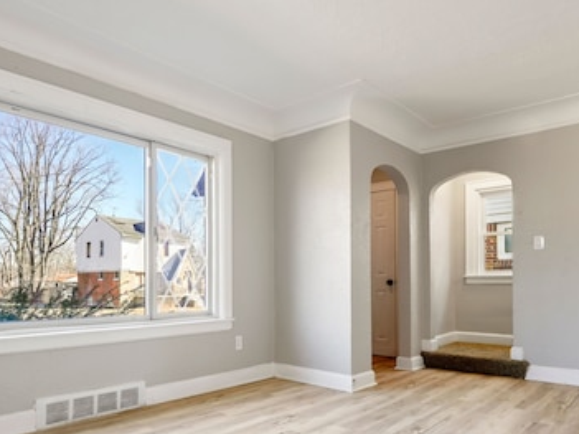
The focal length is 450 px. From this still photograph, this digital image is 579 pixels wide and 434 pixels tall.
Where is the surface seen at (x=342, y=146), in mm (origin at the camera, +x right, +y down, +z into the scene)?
(424, -604, 4135)

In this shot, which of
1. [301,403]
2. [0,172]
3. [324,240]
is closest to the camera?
[0,172]

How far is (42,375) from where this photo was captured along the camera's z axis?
2.53m

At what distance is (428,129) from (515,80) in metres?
1.23

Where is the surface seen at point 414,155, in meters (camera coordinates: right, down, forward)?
(1.31, -0.64, 5.27)

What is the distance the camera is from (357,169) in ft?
13.7

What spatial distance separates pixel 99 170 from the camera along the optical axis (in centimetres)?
320

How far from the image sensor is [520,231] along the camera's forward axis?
4814 mm

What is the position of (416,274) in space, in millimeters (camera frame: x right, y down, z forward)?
(1331, 648, 5109)

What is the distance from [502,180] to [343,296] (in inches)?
137

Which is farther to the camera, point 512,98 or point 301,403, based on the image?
point 512,98

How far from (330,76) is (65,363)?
114 inches

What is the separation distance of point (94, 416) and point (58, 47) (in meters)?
2.45

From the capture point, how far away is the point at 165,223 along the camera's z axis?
11.9 ft

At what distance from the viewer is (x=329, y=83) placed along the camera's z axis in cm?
387

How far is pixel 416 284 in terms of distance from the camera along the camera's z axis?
5.09 meters

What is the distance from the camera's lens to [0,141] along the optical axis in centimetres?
264

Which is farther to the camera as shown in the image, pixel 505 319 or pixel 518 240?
pixel 505 319

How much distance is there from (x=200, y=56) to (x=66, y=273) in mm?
1804

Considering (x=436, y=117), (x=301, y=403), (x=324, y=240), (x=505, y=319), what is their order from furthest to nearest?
(x=505, y=319) → (x=436, y=117) → (x=324, y=240) → (x=301, y=403)

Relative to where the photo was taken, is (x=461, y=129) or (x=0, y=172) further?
(x=461, y=129)

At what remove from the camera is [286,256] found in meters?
4.38

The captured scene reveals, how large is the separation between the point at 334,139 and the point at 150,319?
2.24 m
